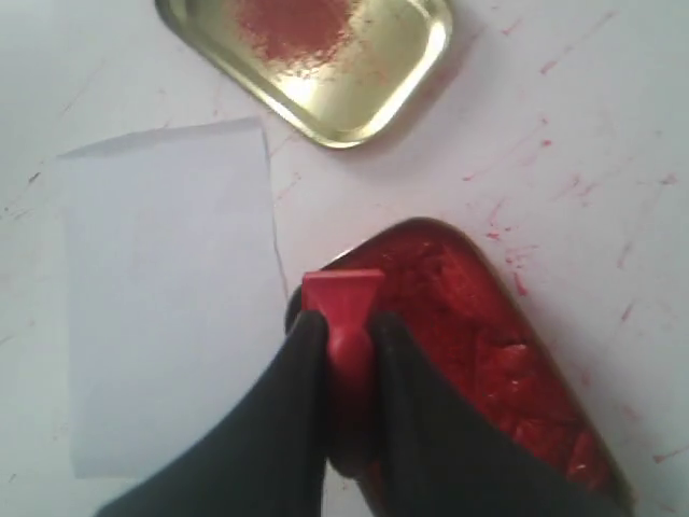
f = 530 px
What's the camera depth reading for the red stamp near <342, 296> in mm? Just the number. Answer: 118
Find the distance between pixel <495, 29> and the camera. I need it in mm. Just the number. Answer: 227
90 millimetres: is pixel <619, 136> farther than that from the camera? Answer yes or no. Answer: Yes.
